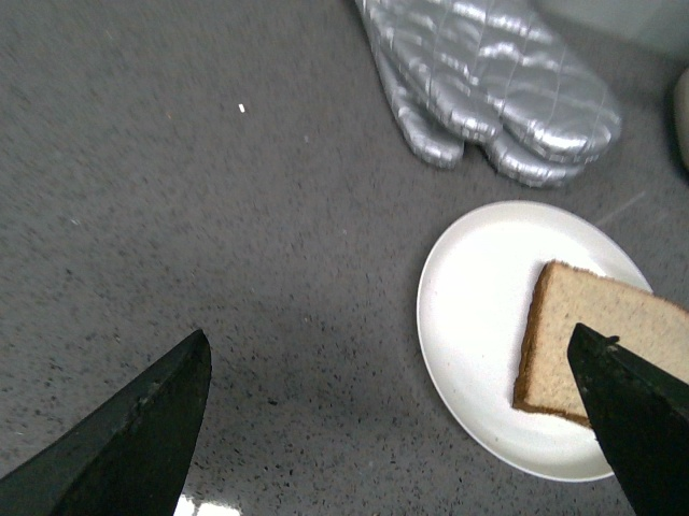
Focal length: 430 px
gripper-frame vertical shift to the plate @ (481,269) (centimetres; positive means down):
9.4
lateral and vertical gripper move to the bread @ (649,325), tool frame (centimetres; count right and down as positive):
20.6, 12.1
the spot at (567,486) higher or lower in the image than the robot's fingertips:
lower
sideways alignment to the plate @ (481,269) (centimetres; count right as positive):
9.1
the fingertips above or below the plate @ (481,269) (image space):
below
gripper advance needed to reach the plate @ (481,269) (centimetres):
19.3
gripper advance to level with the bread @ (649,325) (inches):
6.3
